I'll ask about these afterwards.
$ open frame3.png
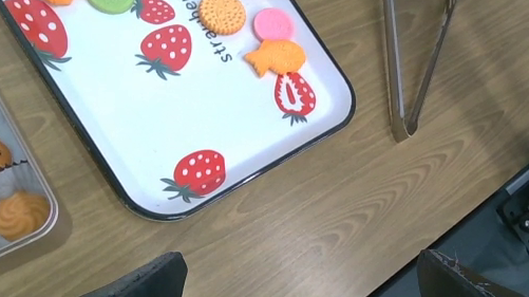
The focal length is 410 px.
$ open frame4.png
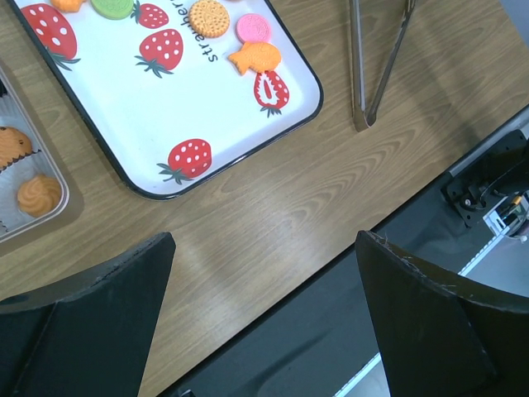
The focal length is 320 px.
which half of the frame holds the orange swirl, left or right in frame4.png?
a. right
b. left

b.

